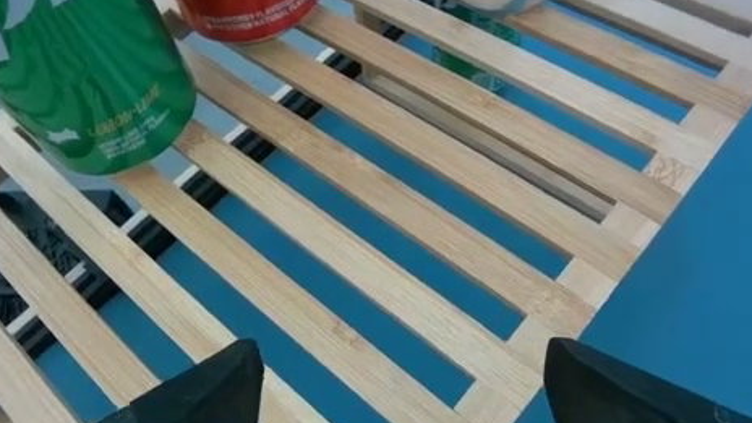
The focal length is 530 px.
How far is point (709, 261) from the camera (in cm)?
34.6
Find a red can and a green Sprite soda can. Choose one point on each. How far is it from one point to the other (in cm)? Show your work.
Red can: at (240, 10), depth ≈ 20.8 cm
Green Sprite soda can: at (60, 41), depth ≈ 15.5 cm
Difference across the image ≈ 5.5 cm
Depth difference = 20.8 - 15.5 = 5.3 cm
Straight-line distance = sqrt(difference across the image^2 + depth difference^2) = sqrt(5.5^2 + 5.3^2) = 7.6 cm
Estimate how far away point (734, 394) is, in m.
0.305
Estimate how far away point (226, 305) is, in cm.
36.8
